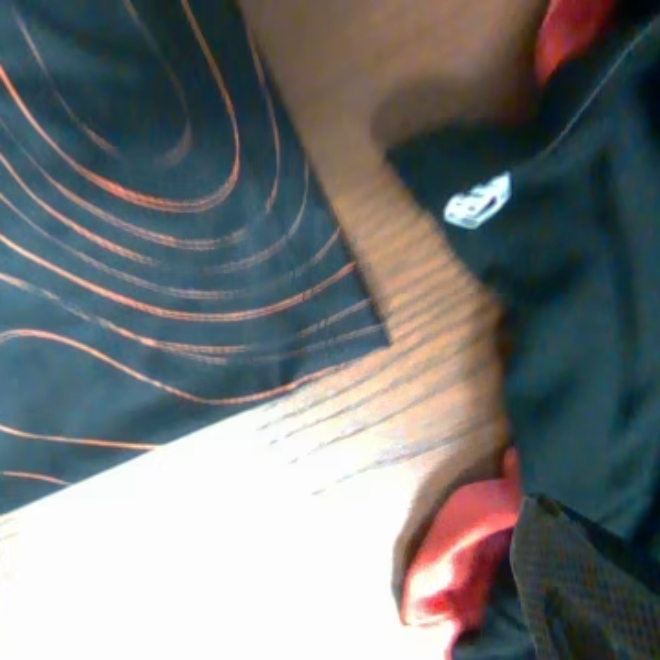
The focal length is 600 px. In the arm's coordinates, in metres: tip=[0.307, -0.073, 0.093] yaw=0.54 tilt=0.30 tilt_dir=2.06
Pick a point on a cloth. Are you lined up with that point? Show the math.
Cloth: pixel (10, 266)
Where the gripper would land: (244, 391)
Offset right in the picture ≈ -0.077 m
Offset up in the picture ≈ 0.043 m
Picture right, in the arm's axes = (cos(yaw), sin(yaw)) = (cos(0.54), sin(0.54)) = (0.858, 0.514)
Picture up, in the arm's axes = (-sin(yaw), cos(yaw)) = (-0.514, 0.858)
Move = offset right × picture right + offset up × picture up = -0.077 × (0.858, 0.514) + 0.043 × (-0.514, 0.858) = (-0.088, -0.003) m
New position = tip + move = (0.307, -0.073) + (-0.088, -0.003) = (0.219, -0.076) m
Length of the move = √((-0.088)² + (-0.003)²) = 0.088 m
Lined up (within 0.02 m)? 0.088 ≥ 0.02, so no
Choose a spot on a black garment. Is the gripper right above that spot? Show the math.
Black garment: pixel (653, 253)
Where the gripper would land: (244, 391)
Offset right in the picture ≈ 0.112 m
Offset up in the picture ≈ 0.047 m
Picture right, in the arm's axes = (cos(yaw), sin(yaw)) = (cos(0.54), sin(0.54)) = (0.858, 0.514)
Picture up, in the arm's axes = (-sin(yaw), cos(yaw)) = (-0.514, 0.858)
Move = offset right × picture right + offset up × picture up = 0.112 × (0.858, 0.514) + 0.047 × (-0.514, 0.858) = (0.072, 0.098) m
New position = tip + move = (0.307, -0.073) + (0.072, 0.098) = (0.379, 0.025) m
Length of the move = √(0.072² + 0.098²) = 0.122 m
Lined up (within 0.02 m)? 0.122 ≥ 0.02, so no
